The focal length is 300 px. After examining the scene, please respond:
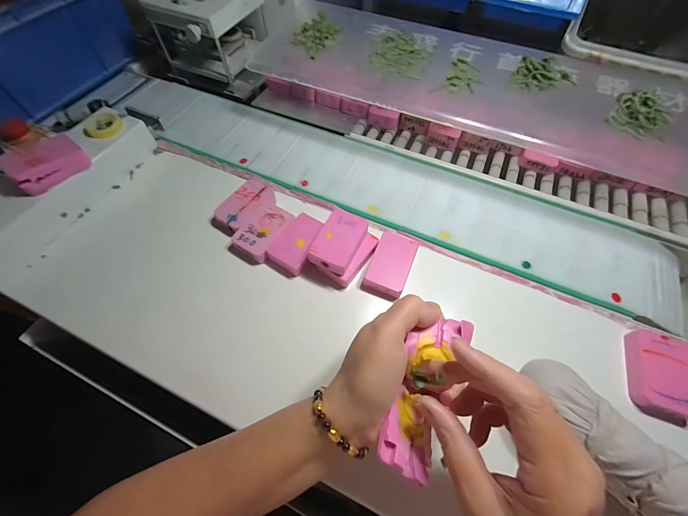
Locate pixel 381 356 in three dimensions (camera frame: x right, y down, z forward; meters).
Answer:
(0.025, 0.065, 0.198)

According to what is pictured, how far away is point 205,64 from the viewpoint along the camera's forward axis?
0.494 m

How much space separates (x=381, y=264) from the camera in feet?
1.089

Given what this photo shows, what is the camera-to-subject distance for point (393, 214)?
1.242 feet

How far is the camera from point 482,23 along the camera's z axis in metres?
0.605

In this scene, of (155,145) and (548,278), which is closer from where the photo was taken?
(548,278)

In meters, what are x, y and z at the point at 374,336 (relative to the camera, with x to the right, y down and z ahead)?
(0.021, 0.053, 0.203)

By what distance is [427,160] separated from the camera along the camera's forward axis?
0.426 metres

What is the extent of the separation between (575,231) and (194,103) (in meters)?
0.566

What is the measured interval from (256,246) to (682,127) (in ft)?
1.576

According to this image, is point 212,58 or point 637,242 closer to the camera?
point 637,242

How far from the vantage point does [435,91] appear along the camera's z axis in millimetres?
355

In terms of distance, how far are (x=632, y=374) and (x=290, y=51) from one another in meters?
0.517

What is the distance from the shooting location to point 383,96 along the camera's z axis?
356mm

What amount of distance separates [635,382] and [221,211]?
45.9 centimetres

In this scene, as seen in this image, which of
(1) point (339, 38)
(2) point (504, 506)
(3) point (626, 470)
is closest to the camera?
(2) point (504, 506)

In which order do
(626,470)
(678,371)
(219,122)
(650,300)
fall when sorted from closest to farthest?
(626,470) → (678,371) → (650,300) → (219,122)

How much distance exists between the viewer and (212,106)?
47.9 centimetres

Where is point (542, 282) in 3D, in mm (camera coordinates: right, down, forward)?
(222, 27, 340)

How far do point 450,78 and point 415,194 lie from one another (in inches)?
5.33

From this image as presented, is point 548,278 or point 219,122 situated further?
point 219,122

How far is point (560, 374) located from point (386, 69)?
36.6cm

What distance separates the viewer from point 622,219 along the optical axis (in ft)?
1.272
